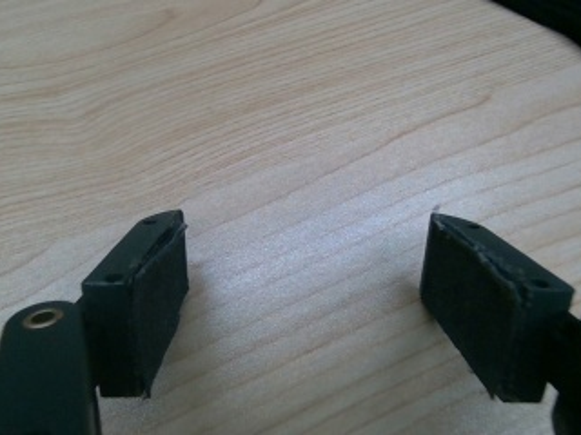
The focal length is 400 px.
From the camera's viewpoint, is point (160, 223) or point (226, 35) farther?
point (226, 35)

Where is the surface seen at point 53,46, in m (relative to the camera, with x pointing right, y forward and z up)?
(-0.095, 0.151, 0.069)

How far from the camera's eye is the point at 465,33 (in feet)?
0.544

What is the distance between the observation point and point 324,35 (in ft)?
0.529

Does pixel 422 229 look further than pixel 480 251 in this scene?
Yes

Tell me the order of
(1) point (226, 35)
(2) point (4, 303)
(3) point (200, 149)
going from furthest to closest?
1. (1) point (226, 35)
2. (3) point (200, 149)
3. (2) point (4, 303)

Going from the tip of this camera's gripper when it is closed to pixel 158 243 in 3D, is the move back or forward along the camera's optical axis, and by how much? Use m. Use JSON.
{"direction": "back", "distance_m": 0.036}

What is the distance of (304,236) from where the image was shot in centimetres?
11.5

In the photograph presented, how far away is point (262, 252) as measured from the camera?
11.1cm

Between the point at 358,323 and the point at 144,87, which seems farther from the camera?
the point at 144,87

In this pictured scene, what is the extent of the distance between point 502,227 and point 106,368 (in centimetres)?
11.1

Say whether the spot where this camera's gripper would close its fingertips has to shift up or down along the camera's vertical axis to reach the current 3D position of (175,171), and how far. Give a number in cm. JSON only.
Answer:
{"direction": "up", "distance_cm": 2.2}

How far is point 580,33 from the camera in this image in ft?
0.542

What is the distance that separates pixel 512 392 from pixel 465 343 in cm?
1.2

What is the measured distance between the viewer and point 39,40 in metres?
0.152

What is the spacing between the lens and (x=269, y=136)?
133 mm

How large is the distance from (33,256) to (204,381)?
0.061 m

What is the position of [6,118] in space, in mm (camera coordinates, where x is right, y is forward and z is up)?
(-100, 131, 35)

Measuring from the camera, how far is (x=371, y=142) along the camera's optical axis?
13.4 centimetres

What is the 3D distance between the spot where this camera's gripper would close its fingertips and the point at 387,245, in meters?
0.025

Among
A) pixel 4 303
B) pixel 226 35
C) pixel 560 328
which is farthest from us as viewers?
pixel 226 35

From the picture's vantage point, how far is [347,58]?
15.5 cm

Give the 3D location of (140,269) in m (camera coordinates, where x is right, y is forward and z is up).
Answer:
(-0.027, 0.068, -0.009)

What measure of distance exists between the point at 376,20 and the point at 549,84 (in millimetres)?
71

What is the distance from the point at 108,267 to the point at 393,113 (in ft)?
0.362

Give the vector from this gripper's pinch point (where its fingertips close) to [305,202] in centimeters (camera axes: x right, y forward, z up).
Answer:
(0.2, 0.7, 1.2)
